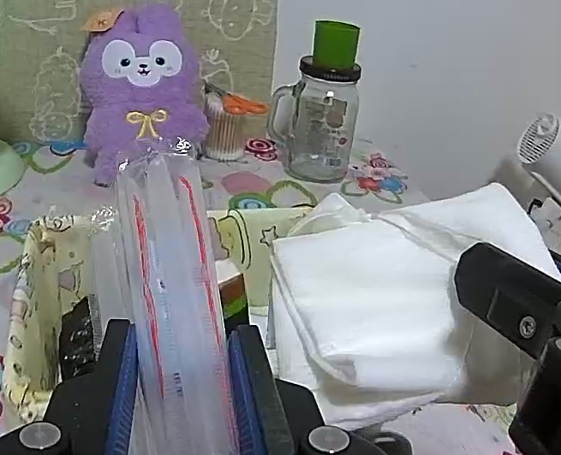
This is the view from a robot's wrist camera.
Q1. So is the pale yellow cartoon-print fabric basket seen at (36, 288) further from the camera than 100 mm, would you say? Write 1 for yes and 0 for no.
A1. 1

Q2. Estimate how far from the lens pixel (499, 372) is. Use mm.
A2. 146 mm

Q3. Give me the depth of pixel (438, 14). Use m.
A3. 0.736 m

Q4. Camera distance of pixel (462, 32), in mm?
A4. 763 mm

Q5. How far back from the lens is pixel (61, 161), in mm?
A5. 607 mm

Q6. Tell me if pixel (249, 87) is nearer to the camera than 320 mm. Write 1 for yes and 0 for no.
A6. 0

